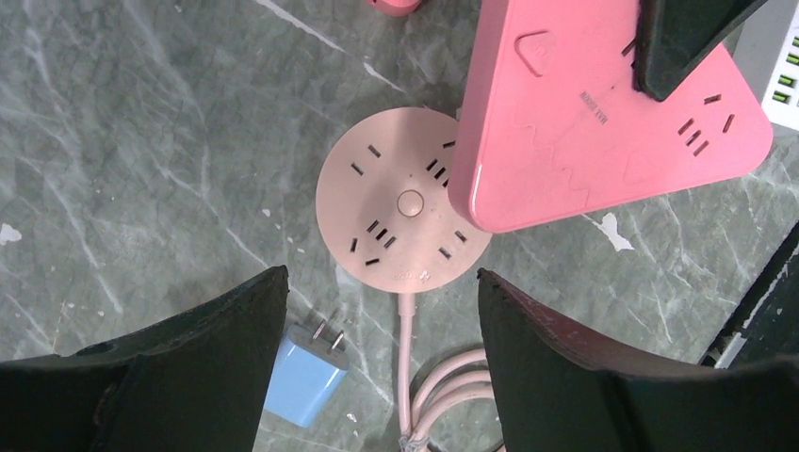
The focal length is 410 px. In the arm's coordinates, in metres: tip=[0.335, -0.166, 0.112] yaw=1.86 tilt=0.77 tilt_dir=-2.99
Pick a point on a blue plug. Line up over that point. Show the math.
Blue plug: at (312, 364)
Spot straight below the gripper: (369, 243)
Offset right in the picture ~ -0.032 m
Offset up in the picture ~ -0.070 m
Picture right, in the arm's axes = (cos(yaw), sin(yaw)) = (cos(1.86), sin(1.86)) = (-0.285, 0.958)
Picture up, in the arm's axes = (-sin(yaw), cos(yaw)) = (-0.958, -0.285)
Move = offset right * picture right + offset up * picture up = -0.032 * (-0.285, 0.958) + (-0.070) * (-0.958, -0.285) = (0.076, -0.011) m
Goal = tip + move = (0.335, -0.166) + (0.076, -0.011) = (0.411, -0.177) m
Distance to move = sqrt(0.076**2 + (-0.011)**2) = 0.077 m
Lined up before moving (within 0.02 m)? 0.077 >= 0.02, so no
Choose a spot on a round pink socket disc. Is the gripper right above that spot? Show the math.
Round pink socket disc: at (400, 240)
Spot straight below the gripper: (369, 243)
Offset right in the picture ~ 0.017 m
Offset up in the picture ~ 0.001 m
Picture right, in the arm's axes = (cos(yaw), sin(yaw)) = (cos(1.86), sin(1.86)) = (-0.285, 0.958)
Picture up, in the arm's axes = (-sin(yaw), cos(yaw)) = (-0.958, -0.285)
Move = offset right * picture right + offset up * picture up = 0.017 * (-0.285, 0.958) + 0.001 * (-0.958, -0.285) = (-0.006, 0.016) m
Goal = tip + move = (0.335, -0.166) + (-0.006, 0.016) = (0.329, -0.150) m
Distance to move = sqrt((-0.006)**2 + 0.016**2) = 0.017 m
Lined up (within 0.02 m)? 0.017 < 0.02, so yes
